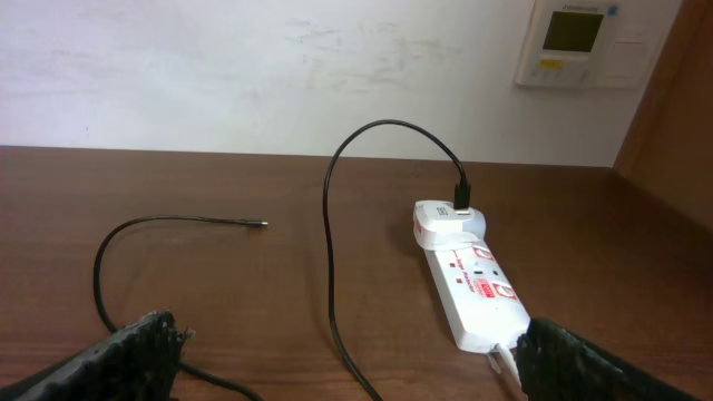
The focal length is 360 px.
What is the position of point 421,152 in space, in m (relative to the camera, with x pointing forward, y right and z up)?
(0.642, 0.121, 0.084)

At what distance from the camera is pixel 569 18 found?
1.769ft

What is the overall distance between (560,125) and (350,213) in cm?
42.9

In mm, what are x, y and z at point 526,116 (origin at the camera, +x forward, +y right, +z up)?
(622, 299, 143)

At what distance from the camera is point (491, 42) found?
1.830ft

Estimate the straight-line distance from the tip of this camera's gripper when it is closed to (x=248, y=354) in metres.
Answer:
0.222

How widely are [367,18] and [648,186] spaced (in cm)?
55.2

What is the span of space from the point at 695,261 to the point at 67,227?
74.4 centimetres

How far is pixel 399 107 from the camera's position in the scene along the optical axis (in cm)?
59.8

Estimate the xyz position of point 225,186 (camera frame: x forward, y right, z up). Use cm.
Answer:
(51.4, -18.2, 1.8)

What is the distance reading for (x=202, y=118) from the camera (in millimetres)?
583

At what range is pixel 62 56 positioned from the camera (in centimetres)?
52.2

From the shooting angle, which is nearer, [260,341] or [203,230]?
[260,341]

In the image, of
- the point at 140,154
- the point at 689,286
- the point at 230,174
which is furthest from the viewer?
the point at 140,154

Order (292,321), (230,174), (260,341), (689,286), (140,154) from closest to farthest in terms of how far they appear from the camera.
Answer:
(260,341), (292,321), (689,286), (230,174), (140,154)

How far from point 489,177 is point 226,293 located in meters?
0.454

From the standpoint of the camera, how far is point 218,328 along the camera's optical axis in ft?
0.989

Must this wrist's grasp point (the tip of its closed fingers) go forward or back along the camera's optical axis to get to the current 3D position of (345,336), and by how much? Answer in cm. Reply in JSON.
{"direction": "forward", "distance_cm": 21.0}

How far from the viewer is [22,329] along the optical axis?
0.287 meters

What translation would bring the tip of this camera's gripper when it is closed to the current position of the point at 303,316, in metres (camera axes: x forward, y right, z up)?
(0.224, -0.044, -0.069)

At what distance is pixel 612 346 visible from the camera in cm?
31.3

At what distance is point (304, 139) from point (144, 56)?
0.266 metres

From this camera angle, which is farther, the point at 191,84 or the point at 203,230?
the point at 191,84

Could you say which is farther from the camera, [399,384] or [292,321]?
[292,321]

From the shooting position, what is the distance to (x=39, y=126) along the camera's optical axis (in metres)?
0.569

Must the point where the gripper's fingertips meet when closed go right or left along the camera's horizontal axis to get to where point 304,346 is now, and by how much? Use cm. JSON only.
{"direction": "left", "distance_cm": 3.9}

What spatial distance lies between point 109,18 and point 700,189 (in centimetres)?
88.8
